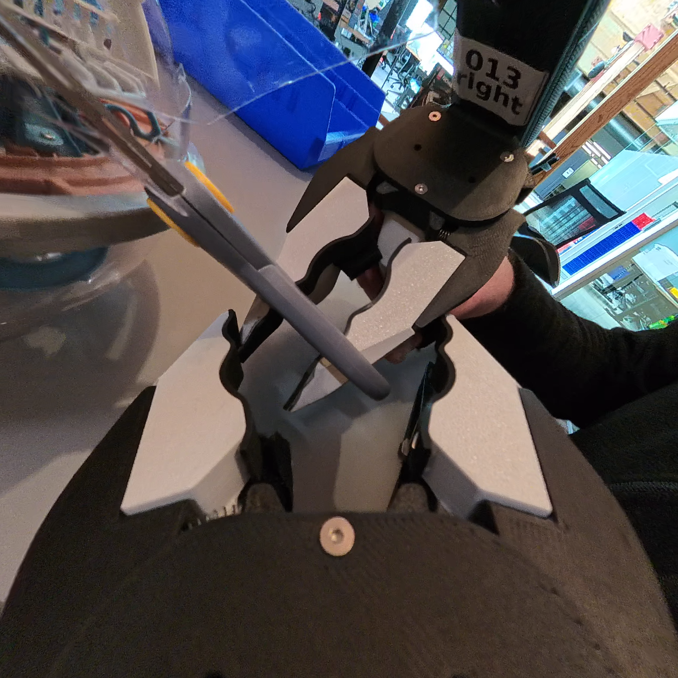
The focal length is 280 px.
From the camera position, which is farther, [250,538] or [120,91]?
[120,91]

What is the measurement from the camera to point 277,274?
0.307 ft

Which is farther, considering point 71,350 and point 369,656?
point 71,350

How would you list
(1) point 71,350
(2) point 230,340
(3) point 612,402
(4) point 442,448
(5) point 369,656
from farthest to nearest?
(3) point 612,402 > (1) point 71,350 > (2) point 230,340 > (4) point 442,448 > (5) point 369,656

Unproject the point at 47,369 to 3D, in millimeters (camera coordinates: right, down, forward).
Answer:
(-143, 15, 139)

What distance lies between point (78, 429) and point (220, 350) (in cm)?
9.5

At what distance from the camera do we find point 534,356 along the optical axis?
0.960ft

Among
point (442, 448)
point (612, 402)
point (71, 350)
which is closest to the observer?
point (442, 448)

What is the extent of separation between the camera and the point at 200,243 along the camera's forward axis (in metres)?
0.08

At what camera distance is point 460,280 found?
12.2cm

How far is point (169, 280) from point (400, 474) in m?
0.22

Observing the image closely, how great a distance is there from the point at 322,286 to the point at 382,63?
22.388 ft

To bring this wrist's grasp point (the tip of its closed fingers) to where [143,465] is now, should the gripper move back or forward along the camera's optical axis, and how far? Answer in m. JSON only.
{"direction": "back", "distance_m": 0.087}

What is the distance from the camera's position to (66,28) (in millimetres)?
75

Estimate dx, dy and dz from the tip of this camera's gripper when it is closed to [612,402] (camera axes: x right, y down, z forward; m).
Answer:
(0.292, 0.083, 0.152)

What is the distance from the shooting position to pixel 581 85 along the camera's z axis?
13.826ft

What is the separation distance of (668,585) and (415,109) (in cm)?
25.8

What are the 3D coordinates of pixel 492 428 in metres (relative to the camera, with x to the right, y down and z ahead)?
(0.039, 0.023, 0.073)

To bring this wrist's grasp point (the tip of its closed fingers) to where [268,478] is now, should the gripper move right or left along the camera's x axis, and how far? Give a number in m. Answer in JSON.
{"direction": "left", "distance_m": 0.040}

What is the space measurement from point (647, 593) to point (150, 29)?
0.637ft

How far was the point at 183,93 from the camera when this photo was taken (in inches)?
4.81

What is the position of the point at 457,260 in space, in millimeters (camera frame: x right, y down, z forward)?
(52, -34, 124)

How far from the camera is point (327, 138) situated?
0.36 meters

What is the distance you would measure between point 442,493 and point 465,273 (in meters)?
0.09

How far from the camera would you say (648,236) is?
9.652 feet

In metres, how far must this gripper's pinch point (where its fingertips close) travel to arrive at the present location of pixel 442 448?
0.10

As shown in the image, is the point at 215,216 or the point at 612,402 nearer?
the point at 215,216
